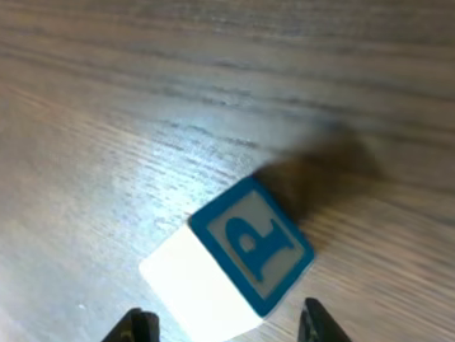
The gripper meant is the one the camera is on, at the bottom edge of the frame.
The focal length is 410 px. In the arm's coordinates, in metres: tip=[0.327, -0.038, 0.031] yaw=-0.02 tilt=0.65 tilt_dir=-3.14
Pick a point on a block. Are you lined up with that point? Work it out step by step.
Block: at (228, 265)
Spot straight below the gripper: (225, 315)
Gap right in the picture ~ -0.001 m
Gap up in the picture ~ 0.014 m
Picture right, in the arm's axes = (cos(yaw), sin(yaw)) = (cos(-0.02), sin(-0.02)) = (1.000, -0.020)
Picture up, in the arm's axes = (-sin(yaw), cos(yaw)) = (0.020, 1.000)
Move = gap right * picture right + gap up * picture up = -0.001 * (1.000, -0.020) + 0.014 * (0.020, 1.000) = (-0.001, 0.014) m
Target = tip + move = (0.327, -0.038) + (-0.001, 0.014) = (0.326, -0.024) m
Length of the move = sqrt((-0.001)**2 + 0.014**2) = 0.014 m
Lined up (within 0.02 m)? 0.014 < 0.02, so yes
